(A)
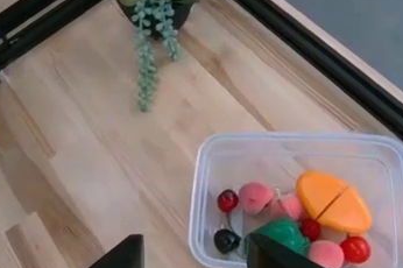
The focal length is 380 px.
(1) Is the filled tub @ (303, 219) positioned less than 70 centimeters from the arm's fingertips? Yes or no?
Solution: yes
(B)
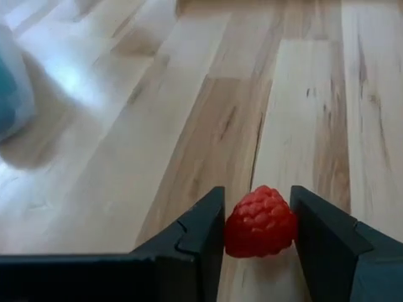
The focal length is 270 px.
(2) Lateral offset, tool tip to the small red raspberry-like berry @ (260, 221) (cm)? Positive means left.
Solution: +0.2
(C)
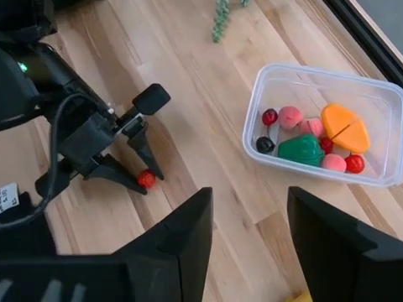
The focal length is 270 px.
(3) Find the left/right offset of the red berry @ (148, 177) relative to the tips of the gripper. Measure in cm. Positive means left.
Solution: +11.7
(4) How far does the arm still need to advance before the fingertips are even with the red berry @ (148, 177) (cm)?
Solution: 23.1
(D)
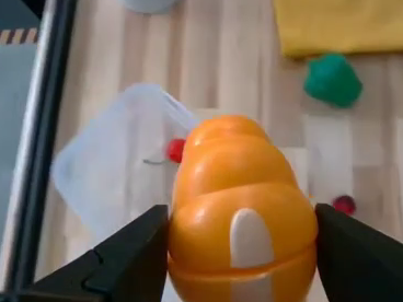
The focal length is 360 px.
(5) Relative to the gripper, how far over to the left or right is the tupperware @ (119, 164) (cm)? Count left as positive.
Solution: +11.3
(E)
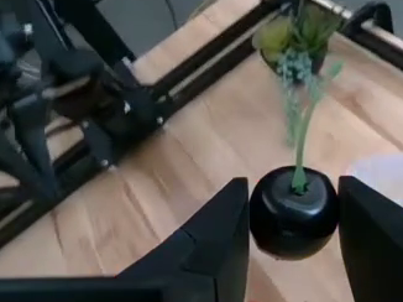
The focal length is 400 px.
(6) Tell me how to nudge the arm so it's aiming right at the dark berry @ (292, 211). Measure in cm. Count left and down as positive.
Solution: (+0.2, +0.1)
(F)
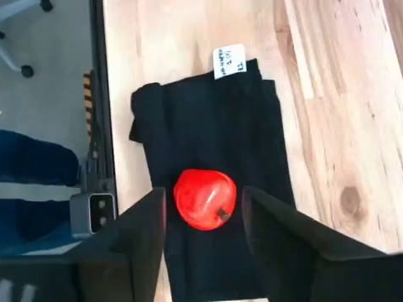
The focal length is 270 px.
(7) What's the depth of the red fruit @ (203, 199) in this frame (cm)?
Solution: 24.4
